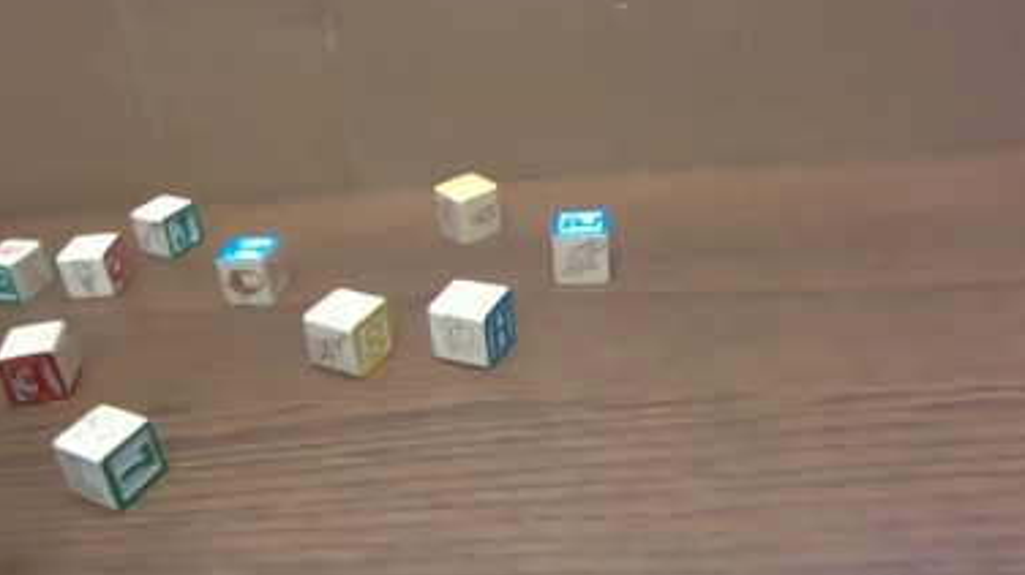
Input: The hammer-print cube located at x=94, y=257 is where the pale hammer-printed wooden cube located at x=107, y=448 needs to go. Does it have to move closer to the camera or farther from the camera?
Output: farther
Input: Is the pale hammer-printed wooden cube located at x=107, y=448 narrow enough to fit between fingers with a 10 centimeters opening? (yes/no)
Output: yes
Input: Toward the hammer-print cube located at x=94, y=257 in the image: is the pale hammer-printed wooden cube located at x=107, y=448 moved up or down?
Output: up
